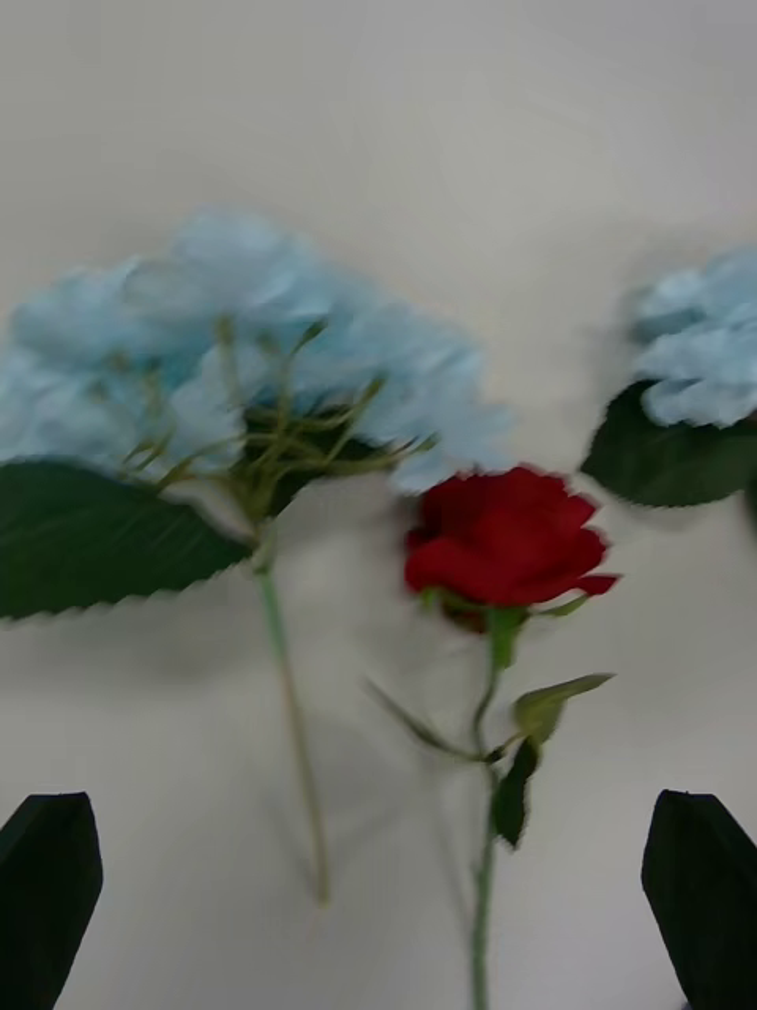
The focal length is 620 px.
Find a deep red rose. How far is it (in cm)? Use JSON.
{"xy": [521, 534], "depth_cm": 25.4}
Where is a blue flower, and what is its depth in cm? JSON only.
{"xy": [701, 349], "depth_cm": 31.8}
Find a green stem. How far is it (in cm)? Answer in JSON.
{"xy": [295, 714], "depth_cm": 27.9}
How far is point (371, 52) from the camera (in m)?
0.306
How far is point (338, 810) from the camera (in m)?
0.286
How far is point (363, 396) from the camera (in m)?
0.214
